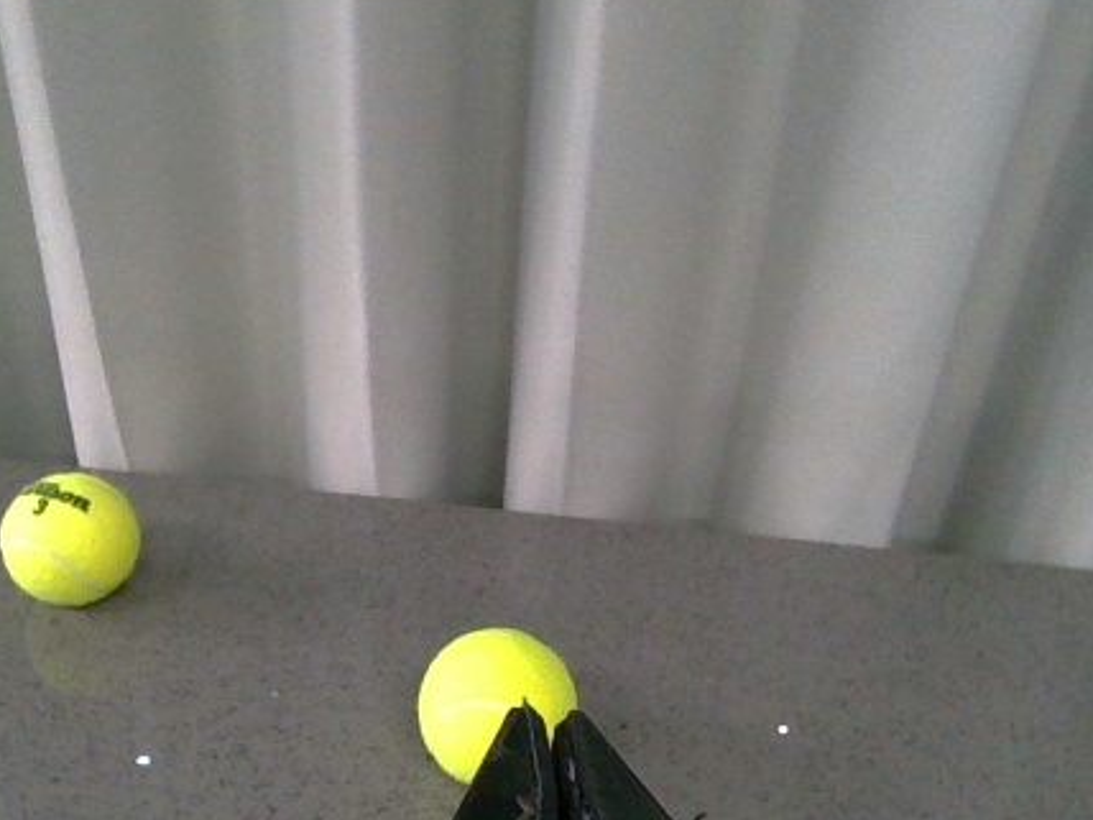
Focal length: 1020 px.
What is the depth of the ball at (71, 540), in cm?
49.5
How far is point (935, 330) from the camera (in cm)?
53.0
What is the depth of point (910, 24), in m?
0.461
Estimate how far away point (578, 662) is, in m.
0.508
